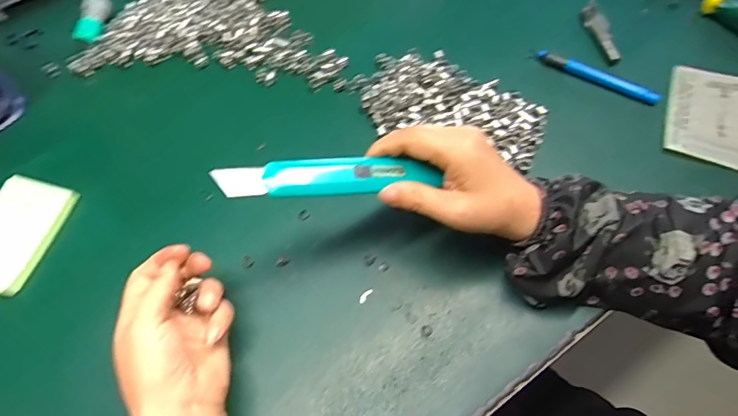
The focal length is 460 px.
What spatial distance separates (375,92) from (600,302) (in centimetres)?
26.7

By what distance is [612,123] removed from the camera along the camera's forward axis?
479 mm

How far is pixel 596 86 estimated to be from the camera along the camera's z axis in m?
0.449

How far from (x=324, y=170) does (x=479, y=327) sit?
0.549 feet

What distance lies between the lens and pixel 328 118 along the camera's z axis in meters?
0.448

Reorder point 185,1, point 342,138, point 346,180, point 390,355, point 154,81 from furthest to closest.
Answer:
point 185,1 → point 154,81 → point 342,138 → point 390,355 → point 346,180

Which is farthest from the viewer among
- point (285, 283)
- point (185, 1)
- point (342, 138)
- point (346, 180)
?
point (185, 1)

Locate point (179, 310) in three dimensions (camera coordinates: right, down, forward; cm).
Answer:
(-13.3, 7.2, 32.1)

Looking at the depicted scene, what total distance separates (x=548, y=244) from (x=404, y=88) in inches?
8.59

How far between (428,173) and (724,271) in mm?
205

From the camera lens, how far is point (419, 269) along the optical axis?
367 millimetres

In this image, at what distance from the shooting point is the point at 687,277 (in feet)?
0.997

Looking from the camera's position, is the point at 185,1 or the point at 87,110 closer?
the point at 87,110

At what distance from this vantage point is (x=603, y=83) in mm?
443

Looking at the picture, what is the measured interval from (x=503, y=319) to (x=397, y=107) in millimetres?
212

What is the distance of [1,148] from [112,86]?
11.9 centimetres

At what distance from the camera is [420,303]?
1.173ft

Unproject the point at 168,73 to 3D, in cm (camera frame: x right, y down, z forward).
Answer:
(-21.4, -14.4, 48.7)

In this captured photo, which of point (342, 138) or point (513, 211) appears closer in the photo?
point (513, 211)

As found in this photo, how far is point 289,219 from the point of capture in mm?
399

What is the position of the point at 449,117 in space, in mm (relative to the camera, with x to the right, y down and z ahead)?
(76, -85, 431)

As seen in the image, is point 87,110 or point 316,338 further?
point 87,110

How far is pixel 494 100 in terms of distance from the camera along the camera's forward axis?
0.436 metres
